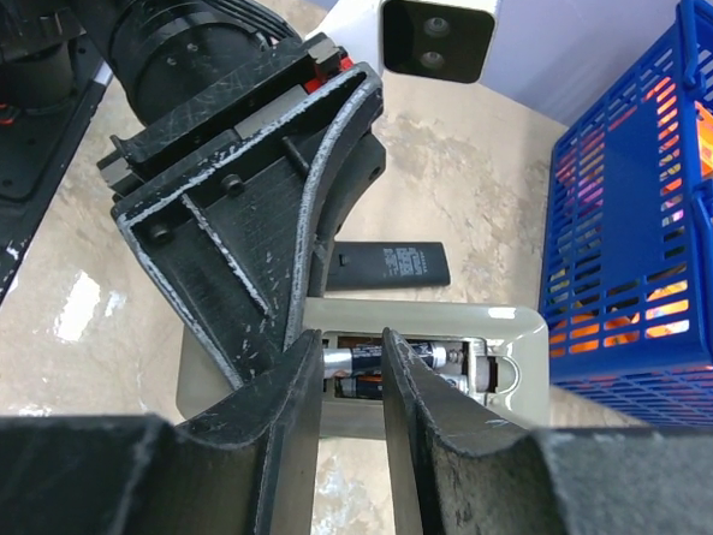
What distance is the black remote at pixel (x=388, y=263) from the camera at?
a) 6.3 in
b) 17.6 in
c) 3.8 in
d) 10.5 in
b
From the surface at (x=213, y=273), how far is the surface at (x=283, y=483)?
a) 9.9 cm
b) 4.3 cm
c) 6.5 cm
a
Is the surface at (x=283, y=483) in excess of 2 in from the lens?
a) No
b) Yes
b
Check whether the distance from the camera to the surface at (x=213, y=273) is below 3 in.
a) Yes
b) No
b
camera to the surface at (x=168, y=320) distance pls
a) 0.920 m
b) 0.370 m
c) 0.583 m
b
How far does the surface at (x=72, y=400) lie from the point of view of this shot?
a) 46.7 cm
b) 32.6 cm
b
